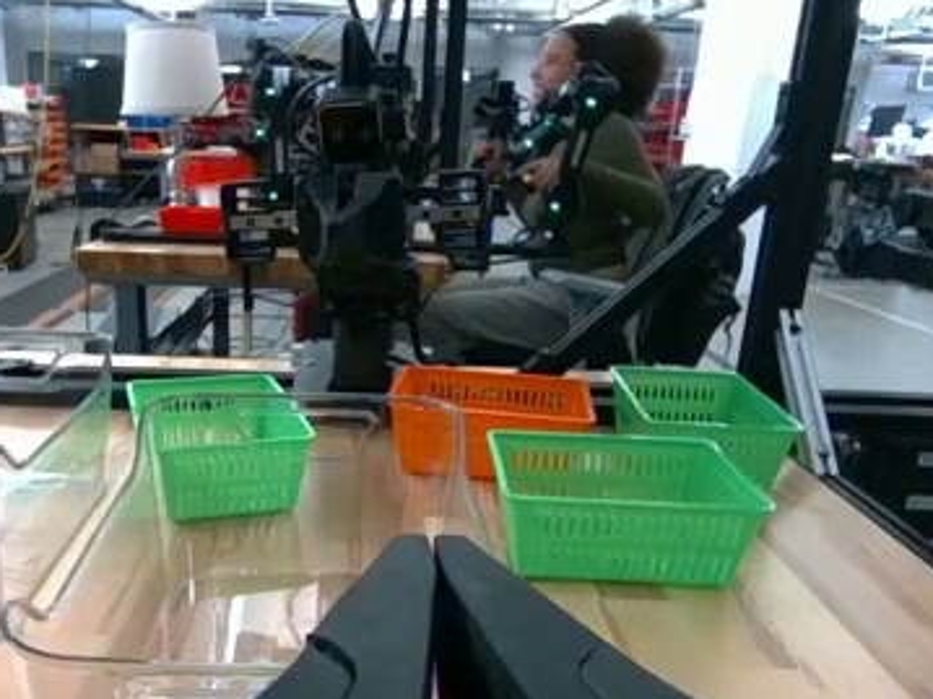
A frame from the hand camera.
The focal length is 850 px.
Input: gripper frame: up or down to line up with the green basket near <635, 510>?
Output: The gripper should go down.
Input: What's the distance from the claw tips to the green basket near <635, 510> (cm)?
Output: Close to 40.3 cm.
